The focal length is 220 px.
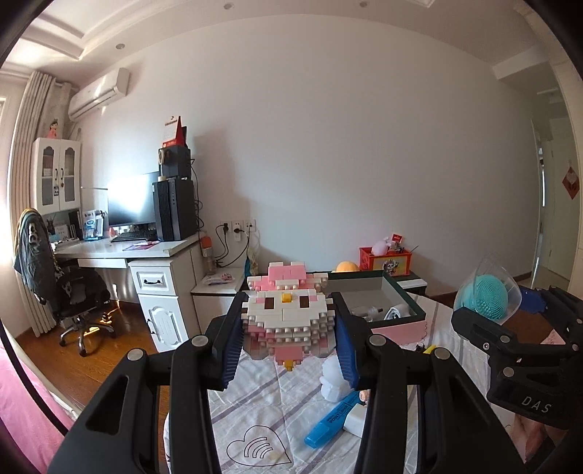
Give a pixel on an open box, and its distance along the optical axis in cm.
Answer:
(401, 292), 42.3 cm

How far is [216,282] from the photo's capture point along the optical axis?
130.1cm

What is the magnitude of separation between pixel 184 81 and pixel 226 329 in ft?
6.429

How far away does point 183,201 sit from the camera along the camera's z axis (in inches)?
49.72

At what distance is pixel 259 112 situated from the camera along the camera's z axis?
4.538ft

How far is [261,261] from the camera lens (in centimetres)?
156.9

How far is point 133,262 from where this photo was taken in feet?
3.348

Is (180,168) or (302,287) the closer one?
(302,287)

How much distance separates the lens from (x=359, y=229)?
4.995ft

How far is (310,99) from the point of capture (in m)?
1.362

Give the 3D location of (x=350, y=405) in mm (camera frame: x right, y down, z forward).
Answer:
(78, 203, 211)

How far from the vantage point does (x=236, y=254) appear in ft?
5.053

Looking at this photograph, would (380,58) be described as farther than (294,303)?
Yes

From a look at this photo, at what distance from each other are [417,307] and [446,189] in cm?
163.0

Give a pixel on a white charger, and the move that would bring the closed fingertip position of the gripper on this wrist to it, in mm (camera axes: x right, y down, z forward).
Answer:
(355, 419), offset (74, 156, 42)

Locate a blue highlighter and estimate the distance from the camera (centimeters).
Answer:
(330,423), 18.7 centimeters

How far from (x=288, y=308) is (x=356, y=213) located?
1.503 meters

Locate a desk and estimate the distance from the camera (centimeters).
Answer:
(120, 252), 105.0 centimeters

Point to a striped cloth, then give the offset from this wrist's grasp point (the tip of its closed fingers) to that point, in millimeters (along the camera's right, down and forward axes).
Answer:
(255,401), offset (-40, 177, 106)

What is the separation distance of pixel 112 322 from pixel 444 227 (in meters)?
2.987

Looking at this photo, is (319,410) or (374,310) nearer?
(319,410)

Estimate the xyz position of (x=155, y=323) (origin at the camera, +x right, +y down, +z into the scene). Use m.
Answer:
(-0.775, 0.494, 1.105)

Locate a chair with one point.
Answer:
(69, 292)
